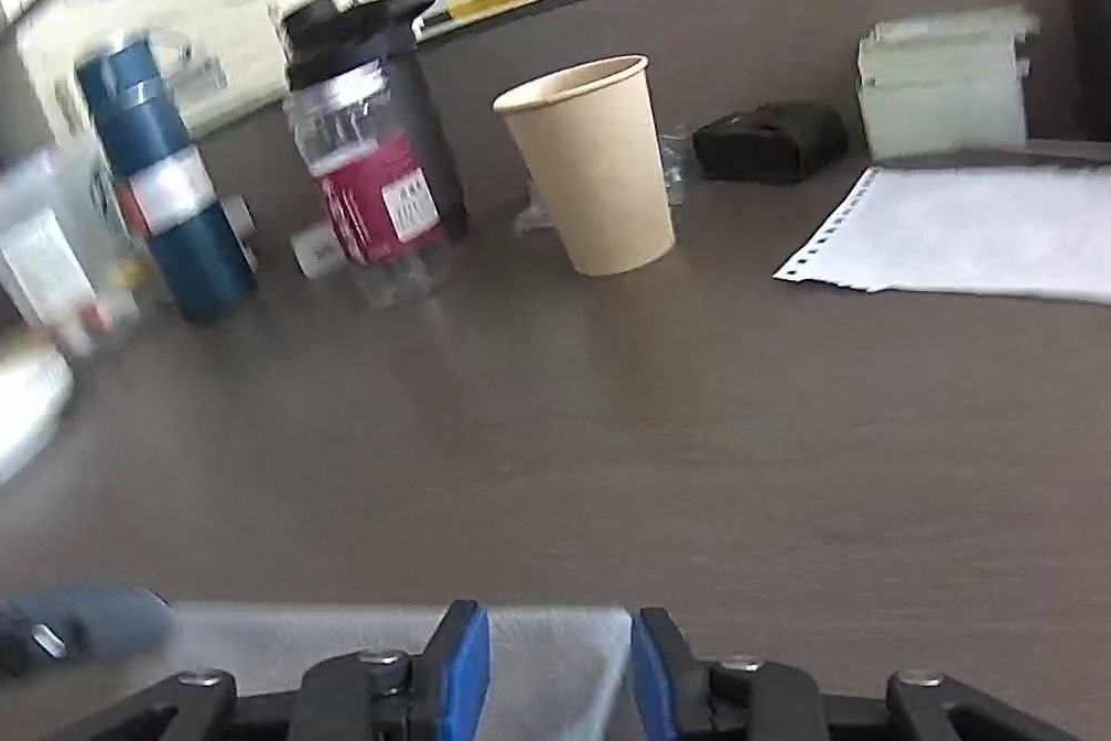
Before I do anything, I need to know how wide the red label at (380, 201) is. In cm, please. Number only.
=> 5.8
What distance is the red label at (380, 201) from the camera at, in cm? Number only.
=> 43.2
